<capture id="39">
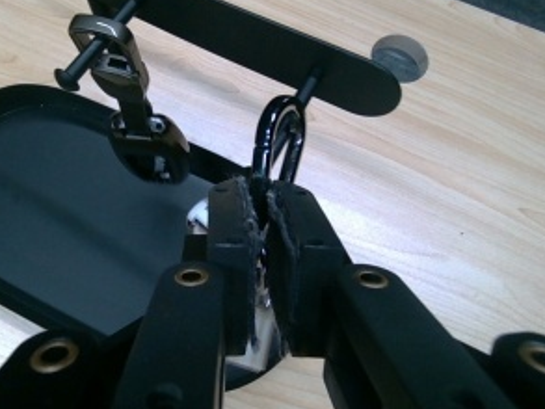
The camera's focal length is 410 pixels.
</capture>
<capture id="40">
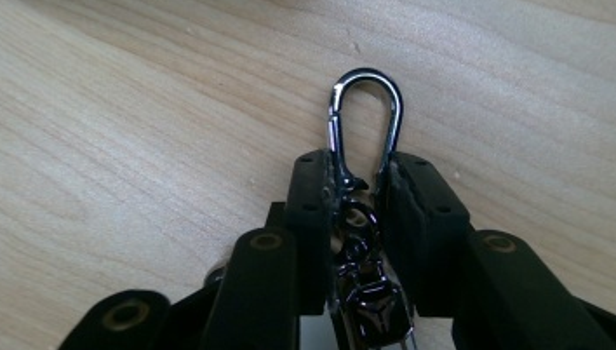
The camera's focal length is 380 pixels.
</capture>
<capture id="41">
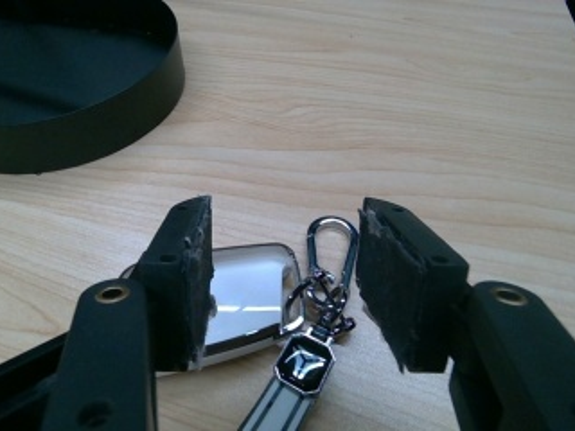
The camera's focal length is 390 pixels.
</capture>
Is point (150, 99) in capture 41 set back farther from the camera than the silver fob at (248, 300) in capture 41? yes
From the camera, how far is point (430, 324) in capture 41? 7.5 cm
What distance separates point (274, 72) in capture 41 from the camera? 24.9 cm
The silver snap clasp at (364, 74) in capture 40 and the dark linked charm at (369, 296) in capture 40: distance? 6.0 cm
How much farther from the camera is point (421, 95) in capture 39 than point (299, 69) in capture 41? 10.2 cm
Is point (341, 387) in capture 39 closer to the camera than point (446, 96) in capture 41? yes
